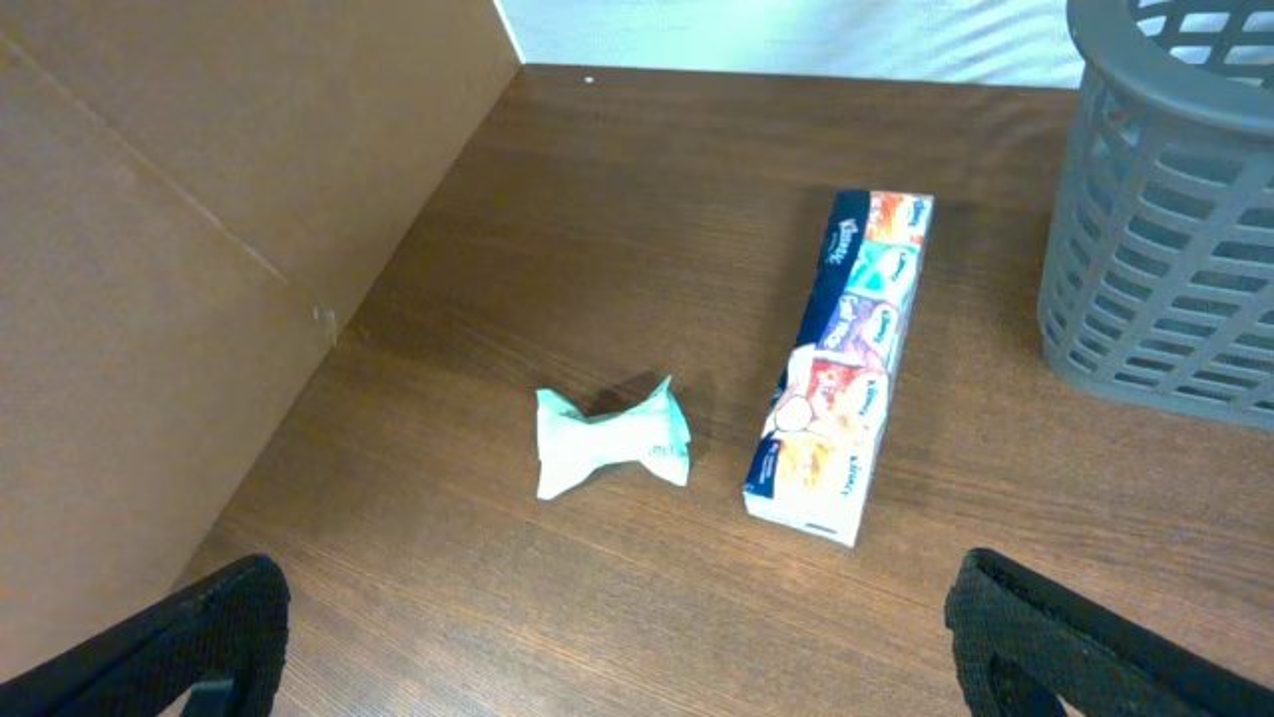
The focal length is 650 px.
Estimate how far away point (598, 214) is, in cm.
65.3
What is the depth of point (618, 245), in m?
0.625
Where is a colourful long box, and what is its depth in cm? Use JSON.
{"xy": [807, 484], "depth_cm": 40.6}
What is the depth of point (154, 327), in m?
0.500
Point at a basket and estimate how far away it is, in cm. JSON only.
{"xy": [1157, 285], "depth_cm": 30.8}
